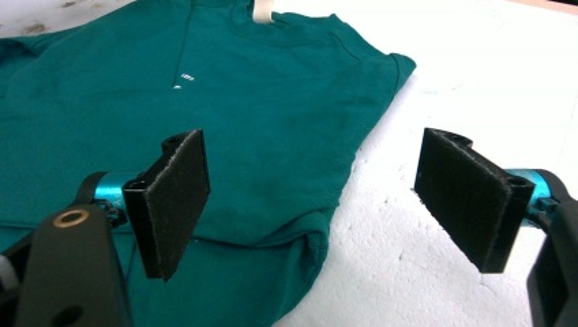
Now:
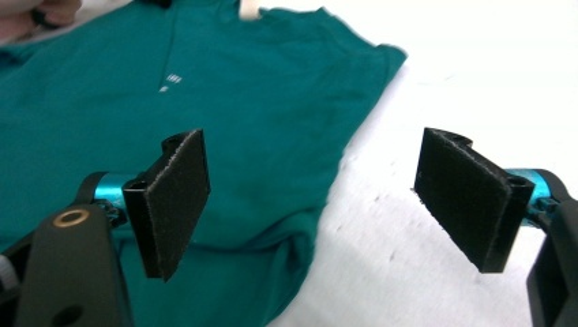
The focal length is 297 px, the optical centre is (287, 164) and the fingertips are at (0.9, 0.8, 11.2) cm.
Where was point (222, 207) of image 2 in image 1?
[238, 204]
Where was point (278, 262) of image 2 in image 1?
[292, 259]
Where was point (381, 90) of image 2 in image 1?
[392, 97]
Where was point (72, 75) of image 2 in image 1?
[86, 69]
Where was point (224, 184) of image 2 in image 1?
[238, 182]
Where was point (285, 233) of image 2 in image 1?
[300, 231]
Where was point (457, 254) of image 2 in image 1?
[463, 255]
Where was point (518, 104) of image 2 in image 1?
[522, 112]
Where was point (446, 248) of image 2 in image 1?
[453, 249]
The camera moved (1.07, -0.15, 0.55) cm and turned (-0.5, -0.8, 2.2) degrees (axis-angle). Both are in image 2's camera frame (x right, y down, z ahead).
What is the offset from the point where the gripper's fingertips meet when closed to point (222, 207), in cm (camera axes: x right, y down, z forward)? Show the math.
Same point in image 1: (238, 204)
Lens distortion: small
Corrected for the turn = (238, 204) rotated by (0.5, 0.8, -2.2) degrees = (244, 203)
Shift in x = 244 - 222 = 22 px
Pixels from centre = 244 - 287 = -43 px
Depth = (focal length * move right - pixels from centre * move ahead) / shift = (297 * 1.07 - (-43) * 0.55) / 22 = (317.79 - (-23.65)) / 22 = 341.44 / 22 = 15.5 cm
Right of the camera = (x - centre x) * depth / focal length = (222 - 287) * 15.5 / 297 = -3.4 cm
Down from the camera = (y - centre y) * depth / focal length = (207 - 164) * 15.5 / 297 = 2.2 cm
From the fingertips = (right, down, depth) - fingertips = (-3.4, 2.2, 15.5) - (0.9, 0.8, 11.2) = (-4.3, 1.4, 4.3) cm
Between the fingers? no
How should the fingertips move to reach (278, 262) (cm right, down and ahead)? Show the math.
Same point in image 1: (292, 259)
Lens distortion: small
Corrected for the turn = (292, 259) rotated by (0.5, 0.8, -2.2) degrees = (300, 256)
Shift in x = 300 - 278 = 22 px
Pixels from centre = 300 - 287 = 13 px
Depth = (focal length * move right - pixels from centre * move ahead) / shift = (297 * 1.07 - 13 * 0.55) / 22 = (317.79 - 7.15) / 22 = 310.64 / 22 = 14.1 cm
Right of the camera = (x - centre x) * depth / focal length = (278 - 287) * 14.1 / 297 = -0.4 cm
Down from the camera = (y - centre y) * depth / focal length = (262 - 164) * 14.1 / 297 = 4.7 cm
From the fingertips = (right, down, depth) - fingertips = (-0.4, 4.7, 14.1) - (0.9, 0.8, 11.2) = (-1.3, 3.9, 2.9) cm
Between the fingers? no
